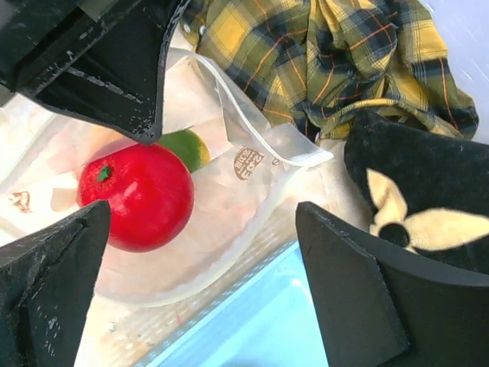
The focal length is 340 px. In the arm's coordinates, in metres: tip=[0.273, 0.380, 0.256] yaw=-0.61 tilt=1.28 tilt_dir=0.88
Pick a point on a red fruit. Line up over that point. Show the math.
Red fruit: at (145, 183)
Going straight down, the gripper lands at: (168, 242)
Gap right in the picture ≈ -0.021 m
Gap up in the picture ≈ 0.033 m
Picture right, in the arm's axes = (cos(yaw), sin(yaw)) = (cos(-0.61), sin(-0.61)) = (0.820, -0.573)
Picture up, in the arm's axes = (-sin(yaw), cos(yaw)) = (0.573, 0.820)
Move = gap right * picture right + gap up * picture up = -0.021 * (0.820, -0.573) + 0.033 * (0.573, 0.820) = (0.002, 0.039) m
Goal = tip + move = (0.273, 0.380) + (0.002, 0.039) = (0.275, 0.419) m
Length of the move = sqrt(0.002^2 + 0.039^2) = 0.039 m
Already lined up (within 0.02 m)? 0.039 >= 0.02, so no
